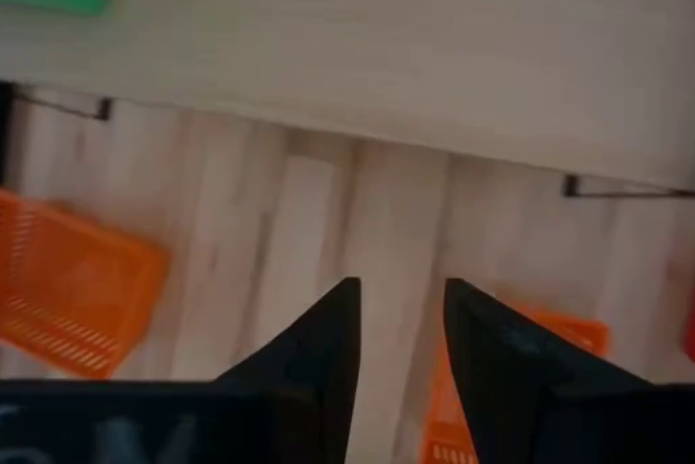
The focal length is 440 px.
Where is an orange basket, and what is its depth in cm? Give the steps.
Pixel: (52, 287)
Edge pixels: (23, 350), (73, 216)
Apparent span = sqrt((73 - 23)**2 + (350 - 216)**2) = 143 px
Real span ~ 11.0 cm
Distance = focal length * real span / apparent span = 440 * 11.0 / 143 = 33.8 cm
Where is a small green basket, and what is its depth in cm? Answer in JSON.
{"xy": [67, 0], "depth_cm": 19.7}
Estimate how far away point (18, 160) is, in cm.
37.6
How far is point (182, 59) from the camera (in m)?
0.212
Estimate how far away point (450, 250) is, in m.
0.358
